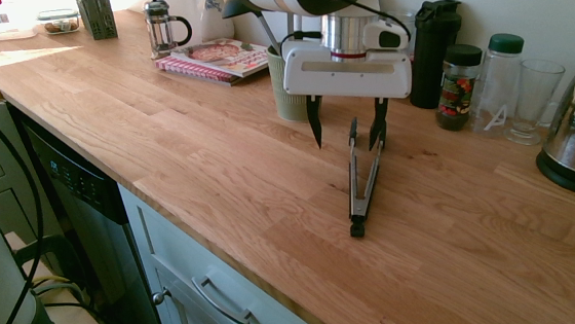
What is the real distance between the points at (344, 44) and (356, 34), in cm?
2.2
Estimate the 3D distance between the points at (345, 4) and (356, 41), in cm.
6.5
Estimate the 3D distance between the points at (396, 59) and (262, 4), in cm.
20.8
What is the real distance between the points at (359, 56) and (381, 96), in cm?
7.7
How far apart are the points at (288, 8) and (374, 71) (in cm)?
16.8
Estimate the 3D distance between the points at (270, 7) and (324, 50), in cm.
10.6
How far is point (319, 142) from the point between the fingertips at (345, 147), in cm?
4.6
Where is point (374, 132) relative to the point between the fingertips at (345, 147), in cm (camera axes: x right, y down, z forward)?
4.5, -2.5, -2.8
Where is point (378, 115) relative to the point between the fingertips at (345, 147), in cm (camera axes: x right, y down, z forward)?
5.0, -5.1, -4.1
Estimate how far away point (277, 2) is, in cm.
51.8
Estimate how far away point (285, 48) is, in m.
0.627
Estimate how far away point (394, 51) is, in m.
0.591
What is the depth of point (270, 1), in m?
0.528
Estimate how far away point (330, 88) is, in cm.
63.3
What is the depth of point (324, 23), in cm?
58.2
